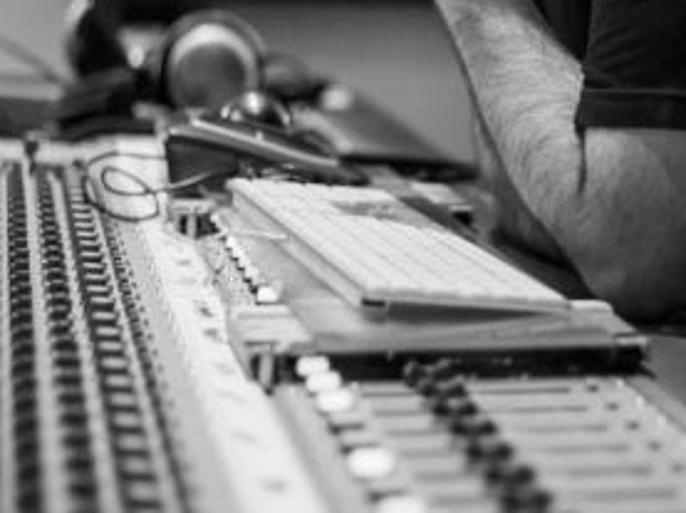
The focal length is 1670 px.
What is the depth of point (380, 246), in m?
1.106
